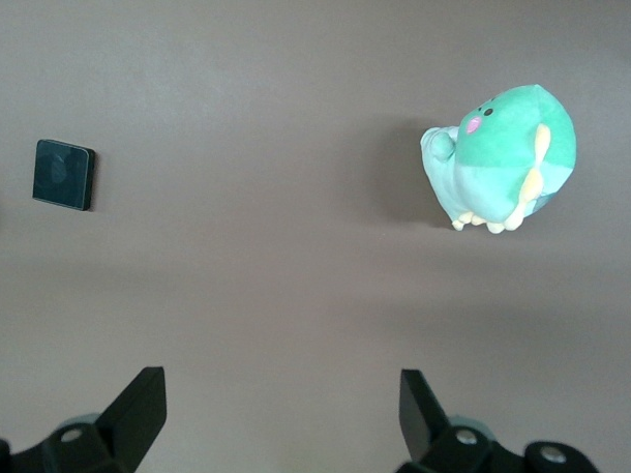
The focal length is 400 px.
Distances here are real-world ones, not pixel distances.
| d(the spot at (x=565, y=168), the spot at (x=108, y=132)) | 0.537 m. |
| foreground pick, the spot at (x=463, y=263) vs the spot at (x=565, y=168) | The spot at (x=565, y=168). |
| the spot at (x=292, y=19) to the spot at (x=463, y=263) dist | 0.390 m. |
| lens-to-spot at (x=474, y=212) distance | 0.414 m. |
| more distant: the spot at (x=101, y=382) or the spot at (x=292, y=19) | The spot at (x=101, y=382). |
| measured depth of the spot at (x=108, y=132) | 0.533 m. |
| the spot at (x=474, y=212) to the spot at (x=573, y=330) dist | 0.288 m. |
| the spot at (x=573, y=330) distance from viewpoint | 0.557 m. |
